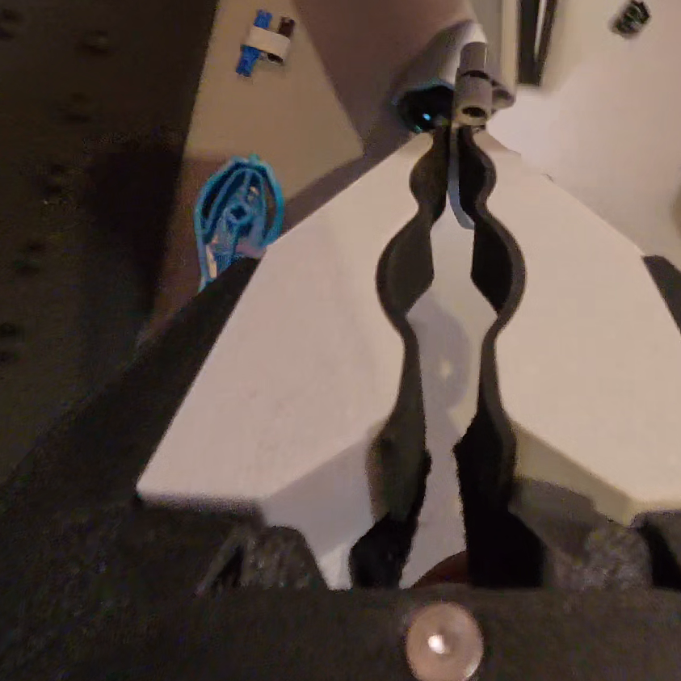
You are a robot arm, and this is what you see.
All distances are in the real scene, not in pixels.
The point at (388, 351) and the point at (212, 58) are 17.2 centimetres apart.
The 3D distance between the point at (146, 70) and the point at (605, 255) comes to 15.9 centimetres.
The scene depth at the point at (630, 634) is 5.3 centimetres.
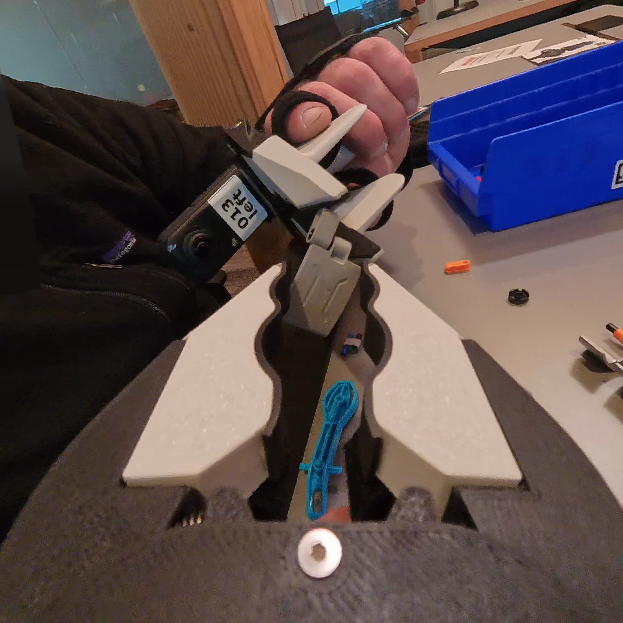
The grey table at (595, 289) and the blue plastic bin at (595, 157) are 13.9 centimetres apart.
The 3D distance between the point at (597, 4) and the point at (137, 388) comes to 231.4 centimetres.
The scene depth at the grey table at (595, 289) is 28.7 centimetres.
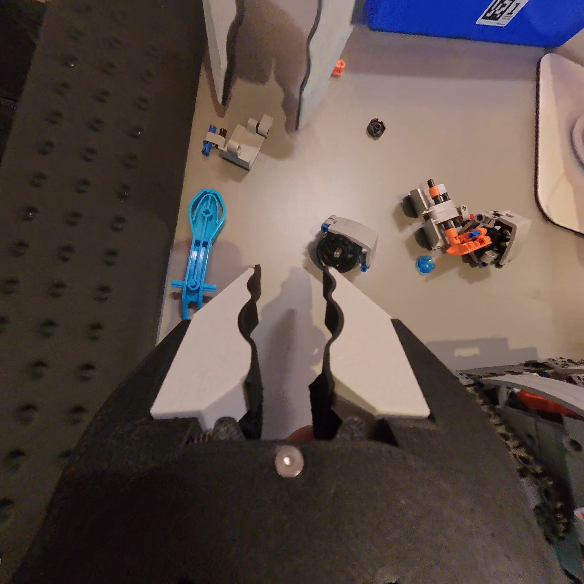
The blue box at (442, 22) and the table at (411, 142) are 13.7 centimetres apart.
The 3D distance between the point at (525, 244) and the point at (581, 502) comes to 22.1 centimetres.
The scene depth at the table at (411, 142) is 23.6 centimetres.
